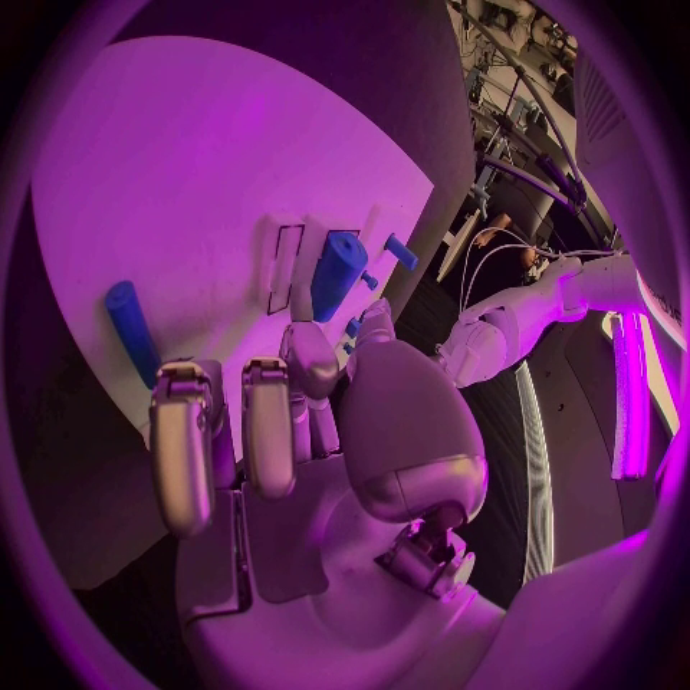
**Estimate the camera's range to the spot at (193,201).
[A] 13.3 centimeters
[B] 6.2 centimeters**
[B]

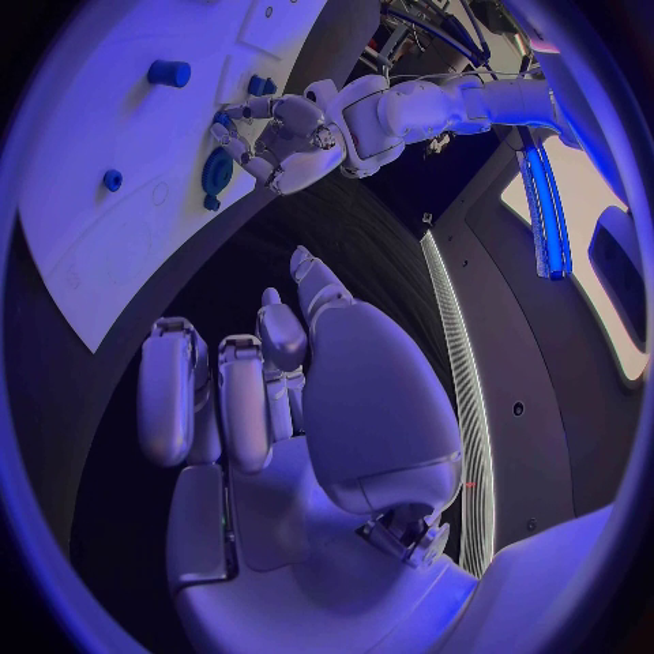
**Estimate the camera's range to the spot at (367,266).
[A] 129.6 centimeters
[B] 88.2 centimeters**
[A]

